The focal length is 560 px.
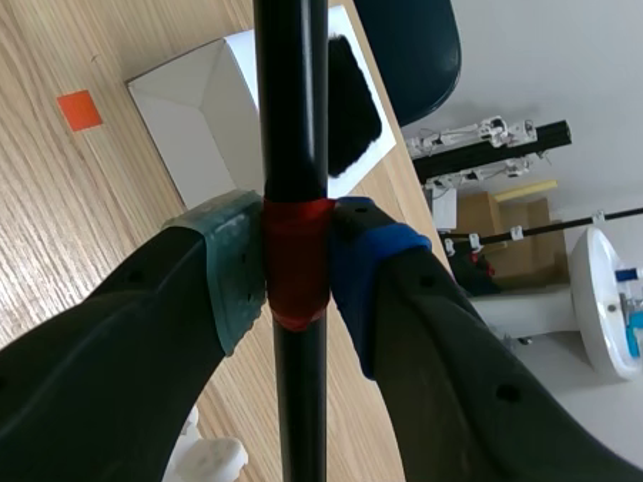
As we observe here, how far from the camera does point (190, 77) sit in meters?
0.294

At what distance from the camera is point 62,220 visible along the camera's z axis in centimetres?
27.5

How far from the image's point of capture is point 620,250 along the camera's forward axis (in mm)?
2297

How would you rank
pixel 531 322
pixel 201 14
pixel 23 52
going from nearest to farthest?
pixel 23 52, pixel 201 14, pixel 531 322

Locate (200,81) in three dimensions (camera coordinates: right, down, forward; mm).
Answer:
(-64, -84, 294)

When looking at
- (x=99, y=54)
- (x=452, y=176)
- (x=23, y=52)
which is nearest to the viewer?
(x=23, y=52)

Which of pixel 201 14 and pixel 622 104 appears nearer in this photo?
pixel 201 14

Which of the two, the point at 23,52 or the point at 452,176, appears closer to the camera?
the point at 23,52

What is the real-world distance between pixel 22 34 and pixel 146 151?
0.085 meters

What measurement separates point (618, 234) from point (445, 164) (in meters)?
0.918

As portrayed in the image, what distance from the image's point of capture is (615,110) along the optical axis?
1820 mm

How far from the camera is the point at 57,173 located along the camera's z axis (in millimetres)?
275

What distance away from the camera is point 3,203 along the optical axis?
0.826 ft

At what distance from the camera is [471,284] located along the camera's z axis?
2.438 m

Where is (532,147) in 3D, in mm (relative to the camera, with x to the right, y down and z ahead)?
(691, -306, 1778)

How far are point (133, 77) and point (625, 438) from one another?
94.22 inches

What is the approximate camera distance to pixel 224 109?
0.296 m

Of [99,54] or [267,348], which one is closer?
[99,54]

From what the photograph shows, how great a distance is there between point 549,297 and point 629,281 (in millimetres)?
344

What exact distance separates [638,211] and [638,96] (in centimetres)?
43.7

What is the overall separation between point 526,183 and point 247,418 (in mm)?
2176

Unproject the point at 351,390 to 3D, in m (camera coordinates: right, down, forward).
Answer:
(0.025, 0.122, 0.467)

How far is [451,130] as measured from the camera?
1844 mm
